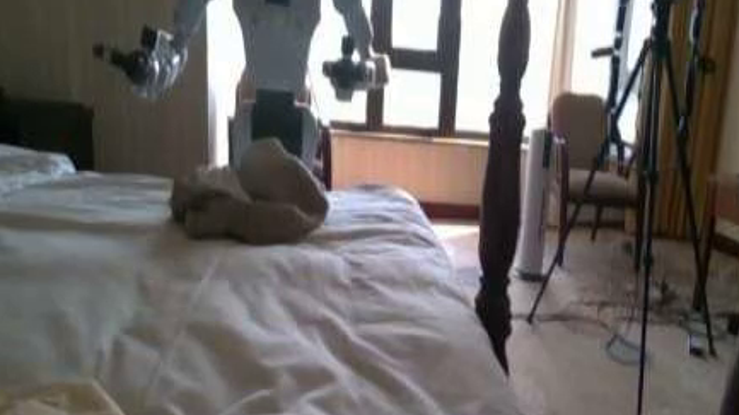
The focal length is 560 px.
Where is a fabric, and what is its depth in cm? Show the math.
Pixel: (222, 200)
Endpoints: (188, 233), (311, 174)
Apparent size = √((311 − 188)² + (233 − 174)²) = 136 px
Physical size ≈ 29.3 cm
Distance = focal length × physical size / apparent size = 560 × 29.3 / 136 = 120.6 cm
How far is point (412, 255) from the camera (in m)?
1.09
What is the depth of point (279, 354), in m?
0.67
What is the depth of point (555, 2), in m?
4.49
